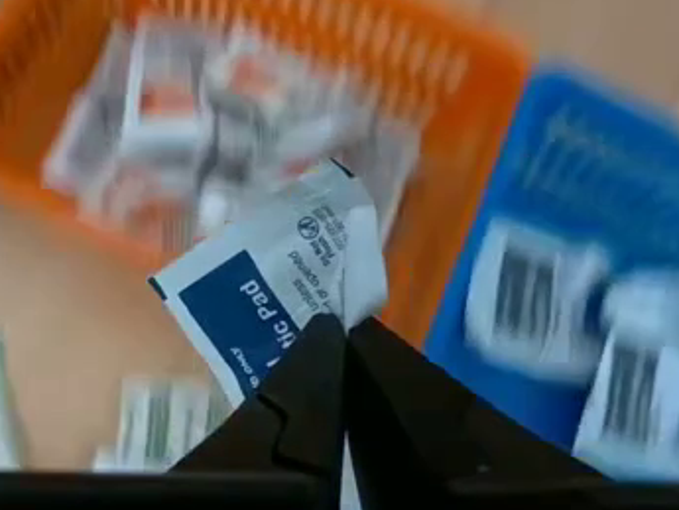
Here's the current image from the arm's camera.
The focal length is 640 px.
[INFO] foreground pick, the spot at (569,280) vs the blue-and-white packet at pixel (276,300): the blue-and-white packet at pixel (276,300)
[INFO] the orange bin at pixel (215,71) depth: 21.9 cm
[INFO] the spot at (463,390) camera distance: 7.8 cm
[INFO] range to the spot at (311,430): 6.7 cm
